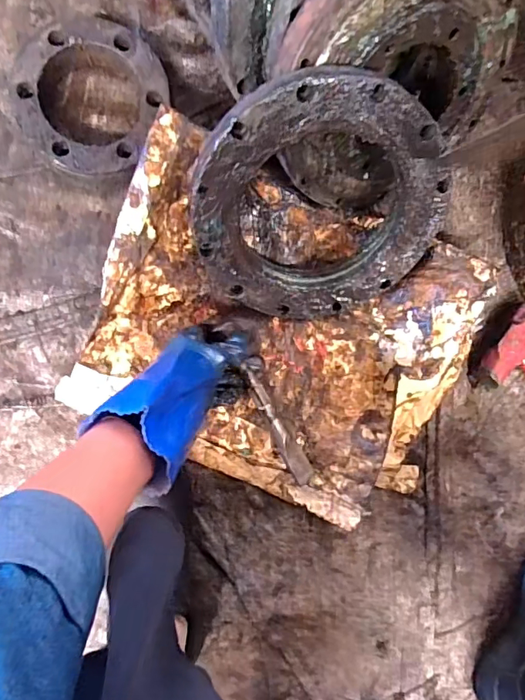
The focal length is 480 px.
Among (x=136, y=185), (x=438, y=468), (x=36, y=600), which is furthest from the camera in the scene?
(x=438, y=468)

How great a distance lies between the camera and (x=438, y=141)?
17.33 inches

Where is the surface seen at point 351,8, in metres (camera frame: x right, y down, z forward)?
(0.072, -0.274, 0.389)

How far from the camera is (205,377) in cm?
44.2

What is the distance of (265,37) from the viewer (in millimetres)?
447

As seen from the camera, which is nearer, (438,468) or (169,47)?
(169,47)

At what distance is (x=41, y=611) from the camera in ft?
0.745

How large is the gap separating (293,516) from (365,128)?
16.94 inches

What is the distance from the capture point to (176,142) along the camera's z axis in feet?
1.564

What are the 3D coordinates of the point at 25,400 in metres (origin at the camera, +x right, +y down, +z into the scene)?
(-0.265, 0.057, 0.539)

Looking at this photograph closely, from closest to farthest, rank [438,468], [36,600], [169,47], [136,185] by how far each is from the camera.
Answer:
[36,600]
[136,185]
[169,47]
[438,468]

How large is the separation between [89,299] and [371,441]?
0.360 metres

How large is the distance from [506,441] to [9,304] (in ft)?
2.022

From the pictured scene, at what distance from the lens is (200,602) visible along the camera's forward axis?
562 mm

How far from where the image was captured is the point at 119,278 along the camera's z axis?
0.491 meters

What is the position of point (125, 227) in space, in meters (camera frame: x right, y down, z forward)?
(-0.140, -0.125, 0.492)

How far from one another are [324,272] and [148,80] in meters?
0.276

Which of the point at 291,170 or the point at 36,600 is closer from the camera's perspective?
the point at 36,600

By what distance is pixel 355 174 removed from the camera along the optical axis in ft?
1.690

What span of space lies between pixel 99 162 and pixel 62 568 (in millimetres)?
399

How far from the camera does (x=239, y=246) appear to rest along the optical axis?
0.487m

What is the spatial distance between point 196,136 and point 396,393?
34.7cm

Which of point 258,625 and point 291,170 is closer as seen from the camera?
point 291,170
